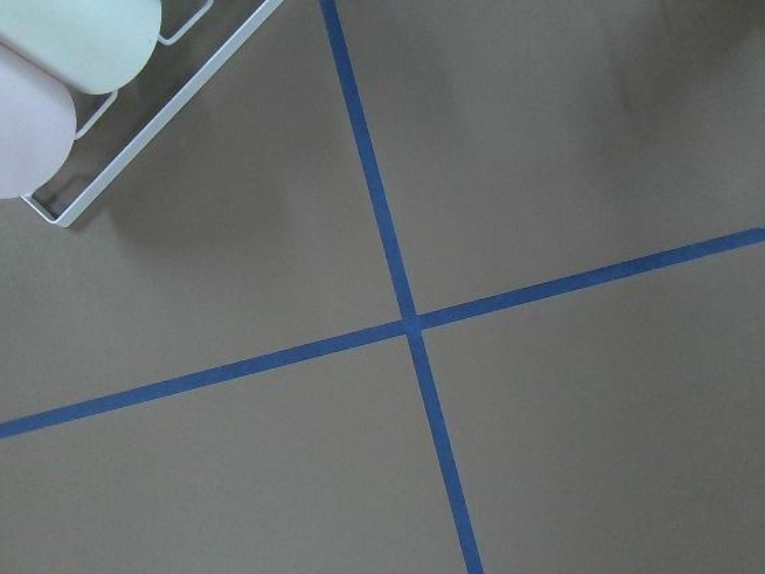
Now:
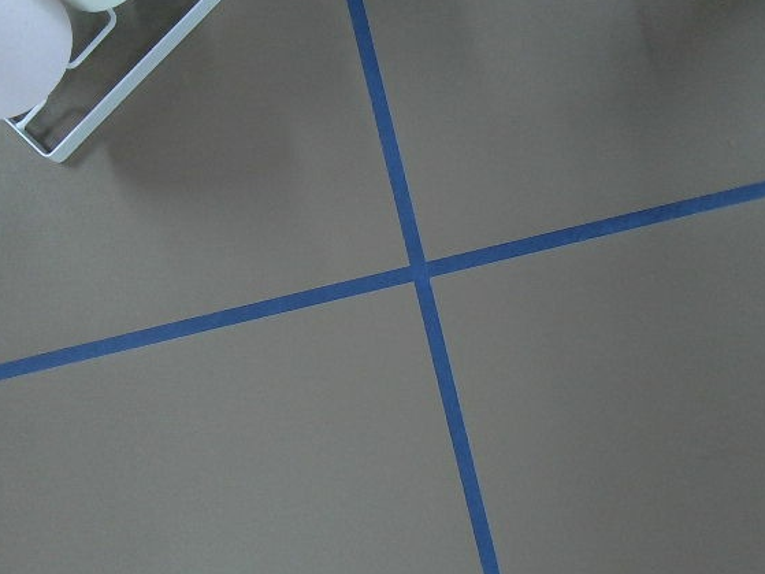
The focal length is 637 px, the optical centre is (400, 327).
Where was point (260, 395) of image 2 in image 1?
[260, 447]
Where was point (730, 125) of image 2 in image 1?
[707, 178]
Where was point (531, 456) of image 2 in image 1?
[523, 502]
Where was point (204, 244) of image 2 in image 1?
[204, 302]
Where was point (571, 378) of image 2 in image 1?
[560, 425]
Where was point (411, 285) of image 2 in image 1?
[403, 338]
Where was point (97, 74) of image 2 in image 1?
[101, 143]
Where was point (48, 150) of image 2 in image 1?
[54, 216]
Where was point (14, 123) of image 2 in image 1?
[22, 194]
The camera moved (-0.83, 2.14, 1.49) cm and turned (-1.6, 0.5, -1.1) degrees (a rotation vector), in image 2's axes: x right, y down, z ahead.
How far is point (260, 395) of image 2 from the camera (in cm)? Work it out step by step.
Match in image 1: (260, 447)
Lens distortion: small
Corrected for the turn = (260, 447) rotated by (1.6, -0.5, 1.1) degrees = (253, 426)
Shift in y = 426 - 395 = 31 px
Pixels from centre = 426 - 327 = 99 px
Depth = (focal length * move down - pixels from centre * move ahead) / shift = (637 * 2.14 - 99 * 1.49) / 31 = (1363.18 - 147.51) / 31 = 1215.67 / 31 = 39.2 cm
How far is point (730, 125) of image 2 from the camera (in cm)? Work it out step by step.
Match in image 1: (707, 178)
Lens distortion: small
Corrected for the turn = (707, 178) rotated by (1.6, -0.5, 1.1) degrees = (705, 166)
Shift in y = 166 - 125 = 41 px
Pixels from centre = 166 - 327 = -161 px
Depth = (focal length * move down - pixels from centre * move ahead) / shift = (637 * 2.14 - (-161) * 1.49) / 41 = (1363.18 - (-239.89)) / 41 = 1603.07 / 41 = 39.1 cm
